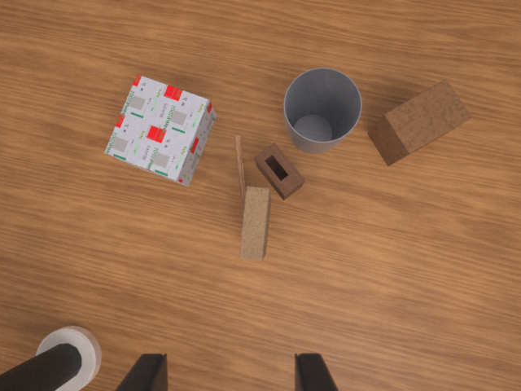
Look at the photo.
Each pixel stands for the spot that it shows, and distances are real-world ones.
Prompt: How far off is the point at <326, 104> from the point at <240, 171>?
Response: 155 mm

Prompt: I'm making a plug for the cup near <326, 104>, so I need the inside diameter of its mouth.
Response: 88 mm

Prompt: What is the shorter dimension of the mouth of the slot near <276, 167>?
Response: 13 mm

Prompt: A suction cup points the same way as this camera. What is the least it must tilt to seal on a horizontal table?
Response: 6°

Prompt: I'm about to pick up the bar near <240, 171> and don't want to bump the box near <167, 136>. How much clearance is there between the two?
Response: 36 mm

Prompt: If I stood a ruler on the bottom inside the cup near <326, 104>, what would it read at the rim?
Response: 128 mm

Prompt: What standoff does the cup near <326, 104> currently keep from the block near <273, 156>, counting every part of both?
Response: 20 mm

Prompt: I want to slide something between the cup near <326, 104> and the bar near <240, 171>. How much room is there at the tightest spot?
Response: 75 mm

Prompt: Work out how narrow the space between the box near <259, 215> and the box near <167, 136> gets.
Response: 99 mm

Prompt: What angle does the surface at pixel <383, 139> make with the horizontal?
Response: 90°

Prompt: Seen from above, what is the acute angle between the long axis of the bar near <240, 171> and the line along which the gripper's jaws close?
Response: 84°

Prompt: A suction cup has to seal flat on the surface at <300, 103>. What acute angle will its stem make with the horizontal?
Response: 9°

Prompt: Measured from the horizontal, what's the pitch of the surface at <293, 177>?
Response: 0°

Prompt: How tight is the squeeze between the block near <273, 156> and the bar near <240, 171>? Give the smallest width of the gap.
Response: 20 mm

